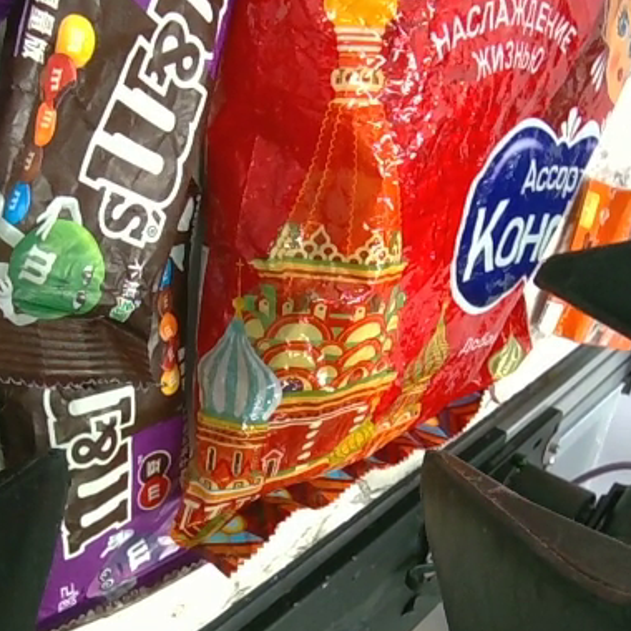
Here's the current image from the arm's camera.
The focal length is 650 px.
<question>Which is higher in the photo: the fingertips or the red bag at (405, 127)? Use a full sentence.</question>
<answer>In the photo, the red bag at (405, 127) appears higher than the fingertips.</answer>
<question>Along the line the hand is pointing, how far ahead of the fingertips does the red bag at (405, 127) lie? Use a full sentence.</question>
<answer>Ignoring sideways offset, the red bag at (405, 127) is ahead of the fingertips along the tool axis by 6.6 centimeters.</answer>
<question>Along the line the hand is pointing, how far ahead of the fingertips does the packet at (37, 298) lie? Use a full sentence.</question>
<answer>Ignoring sideways offset, the packet at (37, 298) is ahead of the fingertips along the tool axis by 1.5 centimeters.</answer>
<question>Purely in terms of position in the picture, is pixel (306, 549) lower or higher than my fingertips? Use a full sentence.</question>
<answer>In the picture, pixel (306, 549) appears lower than the fingertips.</answer>
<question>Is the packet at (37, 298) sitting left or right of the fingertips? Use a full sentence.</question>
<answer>To center on the packet at (37, 298), the arm must translate left.</answer>
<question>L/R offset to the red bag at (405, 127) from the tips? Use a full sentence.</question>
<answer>The off-center distance of the red bag at (405, 127) from the gripper centerline is 3.9 centimeters to the right.</answer>
